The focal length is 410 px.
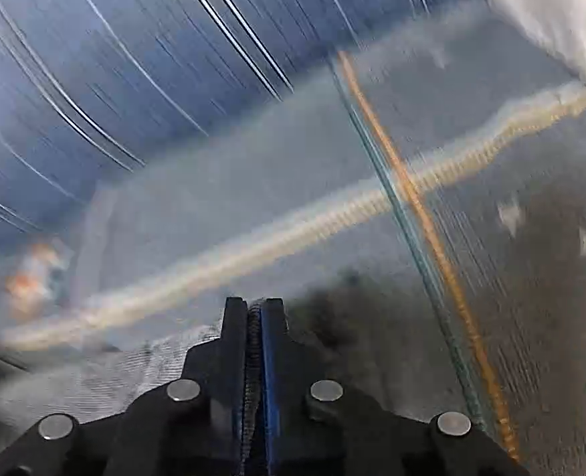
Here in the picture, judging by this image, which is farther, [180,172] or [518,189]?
[180,172]

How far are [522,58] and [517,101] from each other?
0.045 metres

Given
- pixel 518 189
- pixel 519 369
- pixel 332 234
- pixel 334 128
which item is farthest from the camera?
pixel 334 128

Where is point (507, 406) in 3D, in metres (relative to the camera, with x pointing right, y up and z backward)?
(0.087, -0.068, -0.139)

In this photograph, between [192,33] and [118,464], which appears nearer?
[118,464]

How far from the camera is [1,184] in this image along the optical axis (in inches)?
12.69

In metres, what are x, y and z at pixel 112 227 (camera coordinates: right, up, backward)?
(-0.143, 0.007, -0.304)

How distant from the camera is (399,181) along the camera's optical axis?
214mm

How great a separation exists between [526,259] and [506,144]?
0.221ft

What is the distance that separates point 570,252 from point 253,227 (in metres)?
0.171

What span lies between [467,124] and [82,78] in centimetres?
27.9

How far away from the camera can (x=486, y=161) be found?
0.196m

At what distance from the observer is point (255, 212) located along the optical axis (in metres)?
0.245

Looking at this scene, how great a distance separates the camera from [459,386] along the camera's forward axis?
152 mm

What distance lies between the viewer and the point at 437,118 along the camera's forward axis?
0.226m

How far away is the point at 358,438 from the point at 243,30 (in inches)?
10.95

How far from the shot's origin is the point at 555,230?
16.2cm

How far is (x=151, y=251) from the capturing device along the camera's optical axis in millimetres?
265

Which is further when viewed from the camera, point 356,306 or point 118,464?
point 356,306

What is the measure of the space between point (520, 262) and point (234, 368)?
0.453ft

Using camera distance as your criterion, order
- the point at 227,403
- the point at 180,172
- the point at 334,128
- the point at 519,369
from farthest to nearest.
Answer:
the point at 180,172 > the point at 334,128 > the point at 519,369 > the point at 227,403

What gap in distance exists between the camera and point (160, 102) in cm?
30.0

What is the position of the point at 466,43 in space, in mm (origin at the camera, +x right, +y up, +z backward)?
(127, 133, -250)
